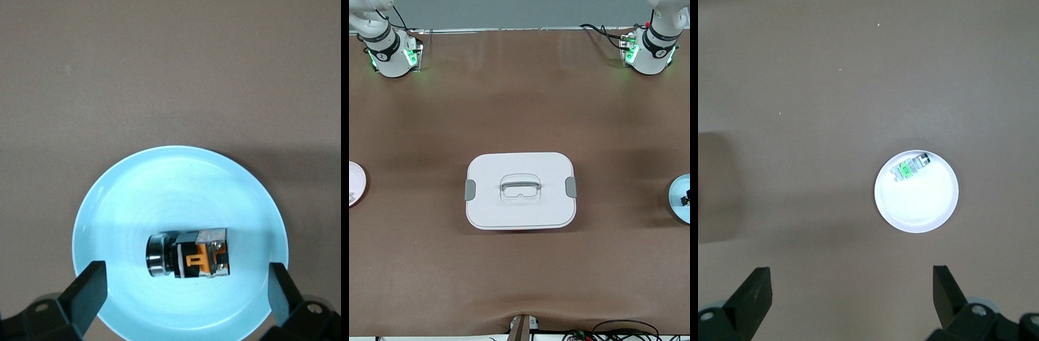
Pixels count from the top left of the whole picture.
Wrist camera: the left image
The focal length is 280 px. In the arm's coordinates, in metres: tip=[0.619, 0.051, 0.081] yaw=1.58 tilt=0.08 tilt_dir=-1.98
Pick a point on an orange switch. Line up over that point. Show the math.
Orange switch: at (189, 258)
Going straight down, the gripper lands at: (196, 248)
Error right in the image ≈ -0.006 m
Error up in the image ≈ -0.008 m
Image right, in the arm's axes = (cos(yaw), sin(yaw)) = (cos(1.58), sin(1.58)) = (-0.009, 1.000)
Image up, in the arm's axes = (-sin(yaw), cos(yaw)) = (-1.000, -0.009)
Move = error right × image right + error up × image up = -0.006 × (-0.009, 1.000) + (-0.008) × (-1.000, -0.009) = (0.008, -0.006) m
Goal = tip + move = (0.619, 0.051) + (0.008, -0.006) = (0.627, 0.045) m
Length of the move = √(0.008² + (-0.006)²) = 0.010 m
Lined up before the move (within 0.02 m)? 0.010 < 0.02, so yes
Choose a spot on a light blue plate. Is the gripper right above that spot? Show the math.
Light blue plate: at (182, 185)
Going straight down, the gripper lands at: (196, 248)
Error right in the image ≈ -0.015 m
Error up in the image ≈ 0.048 m
Image right, in the arm's axes = (cos(yaw), sin(yaw)) = (cos(1.58), sin(1.58)) = (-0.009, 1.000)
Image up, in the arm's axes = (-sin(yaw), cos(yaw)) = (-1.000, -0.009)
Move = error right × image right + error up × image up = -0.015 × (-0.009, 1.000) + 0.048 × (-1.000, -0.009) = (-0.048, -0.015) m
Goal = tip + move = (0.619, 0.051) + (-0.048, -0.015) = (0.571, 0.036) m
Length of the move = √((-0.048)² + (-0.015)²) = 0.050 m
Lined up (within 0.02 m)? 0.050 ≥ 0.02, so no
